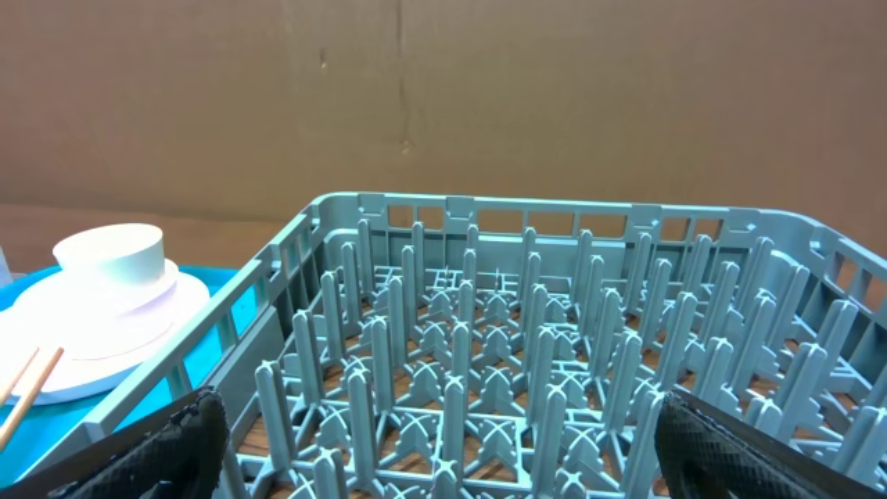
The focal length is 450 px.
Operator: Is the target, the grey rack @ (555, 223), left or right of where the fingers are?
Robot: Right
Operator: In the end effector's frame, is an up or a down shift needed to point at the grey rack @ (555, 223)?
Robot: Down
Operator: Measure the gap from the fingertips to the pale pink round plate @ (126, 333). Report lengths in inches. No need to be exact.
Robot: Around 15in
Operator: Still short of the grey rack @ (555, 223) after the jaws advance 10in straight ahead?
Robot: Yes
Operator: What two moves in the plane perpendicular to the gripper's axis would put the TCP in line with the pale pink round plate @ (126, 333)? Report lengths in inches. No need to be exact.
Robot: Left: 10in, down: 6in
